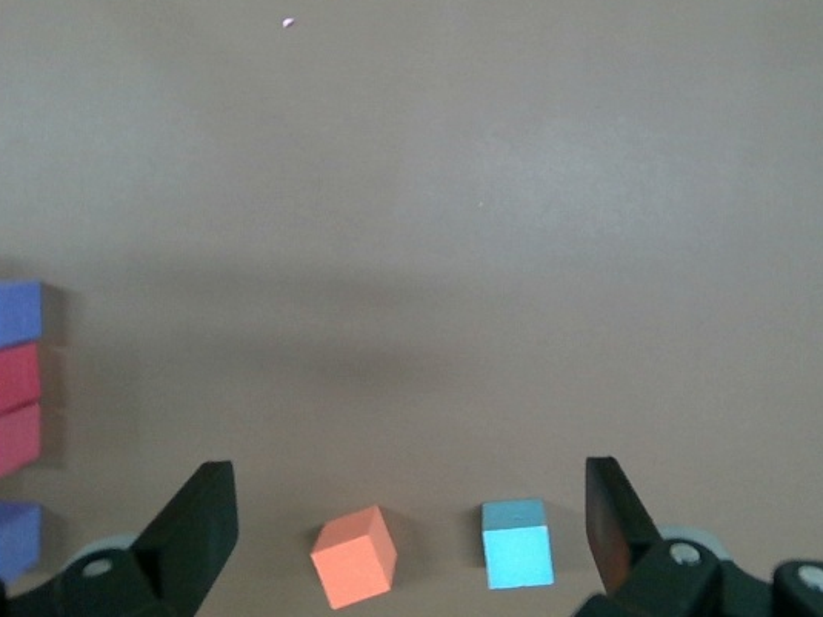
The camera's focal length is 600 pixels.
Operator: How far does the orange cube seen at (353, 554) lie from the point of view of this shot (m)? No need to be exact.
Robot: 0.57 m
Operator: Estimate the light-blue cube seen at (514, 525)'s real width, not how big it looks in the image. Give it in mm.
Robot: 60 mm
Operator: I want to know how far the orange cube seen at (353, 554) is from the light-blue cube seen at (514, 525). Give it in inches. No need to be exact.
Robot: 6 in
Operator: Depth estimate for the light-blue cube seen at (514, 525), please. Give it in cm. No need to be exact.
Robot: 57 cm
